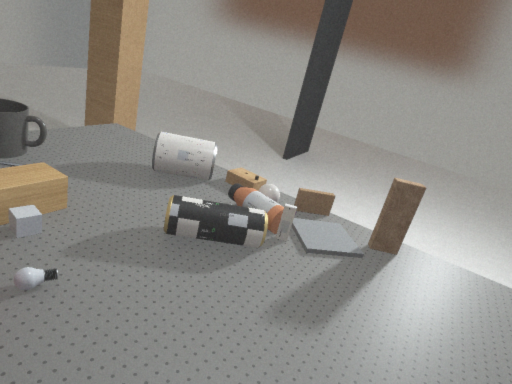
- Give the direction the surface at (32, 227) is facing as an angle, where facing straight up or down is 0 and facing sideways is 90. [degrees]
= 90
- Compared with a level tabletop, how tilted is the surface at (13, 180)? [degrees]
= 1
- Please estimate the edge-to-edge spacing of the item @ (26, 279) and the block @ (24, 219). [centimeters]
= 7.9
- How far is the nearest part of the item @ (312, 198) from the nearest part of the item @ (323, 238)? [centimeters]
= 4.1
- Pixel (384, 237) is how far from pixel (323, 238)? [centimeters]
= 10.1
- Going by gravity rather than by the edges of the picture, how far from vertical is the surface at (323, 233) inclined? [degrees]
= 90
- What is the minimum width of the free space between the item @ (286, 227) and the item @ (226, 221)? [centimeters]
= 2.8
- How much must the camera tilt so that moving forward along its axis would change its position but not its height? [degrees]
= 22
